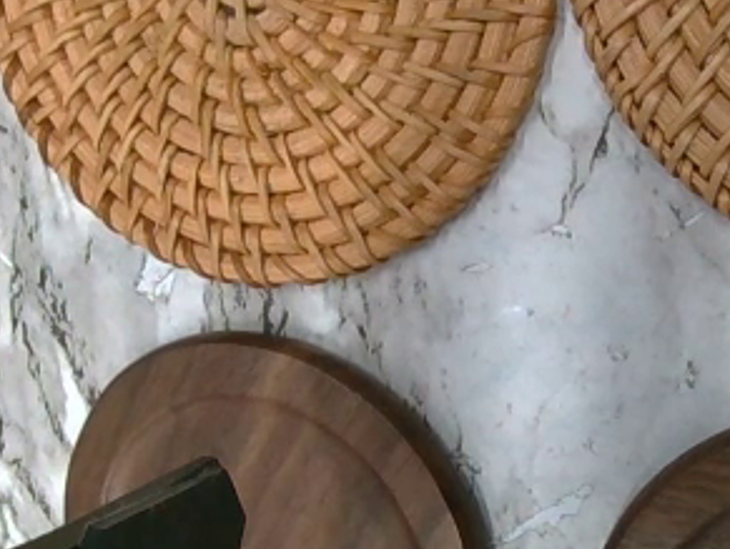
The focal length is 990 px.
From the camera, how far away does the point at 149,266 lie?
0.20m

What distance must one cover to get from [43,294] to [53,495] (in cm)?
4.3

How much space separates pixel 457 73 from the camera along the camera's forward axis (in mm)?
156

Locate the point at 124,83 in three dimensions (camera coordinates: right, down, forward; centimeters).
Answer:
(-4.1, -3.3, 18.4)

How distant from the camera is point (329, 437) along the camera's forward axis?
17.7 centimetres

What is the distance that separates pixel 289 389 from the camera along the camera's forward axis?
17.8 centimetres

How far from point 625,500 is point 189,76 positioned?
0.10 meters

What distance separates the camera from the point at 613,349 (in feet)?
0.52

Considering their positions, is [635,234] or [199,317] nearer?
[635,234]

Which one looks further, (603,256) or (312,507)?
(312,507)

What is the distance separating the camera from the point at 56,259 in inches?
8.07

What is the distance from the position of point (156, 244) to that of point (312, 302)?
30 millimetres

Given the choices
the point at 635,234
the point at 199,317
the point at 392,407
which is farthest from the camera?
the point at 199,317

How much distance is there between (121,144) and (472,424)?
0.08 m

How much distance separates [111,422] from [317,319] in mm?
48

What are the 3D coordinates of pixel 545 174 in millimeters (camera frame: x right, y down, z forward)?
(29, -16, 158)

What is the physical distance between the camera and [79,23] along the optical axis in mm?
185

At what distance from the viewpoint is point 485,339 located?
16.7 cm

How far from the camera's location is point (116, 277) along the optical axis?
0.654 ft

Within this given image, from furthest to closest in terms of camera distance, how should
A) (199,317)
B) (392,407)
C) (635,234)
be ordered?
(199,317) > (392,407) > (635,234)

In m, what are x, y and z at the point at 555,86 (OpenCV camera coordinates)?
(0.030, -0.029, 0.154)

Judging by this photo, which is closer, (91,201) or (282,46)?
(282,46)
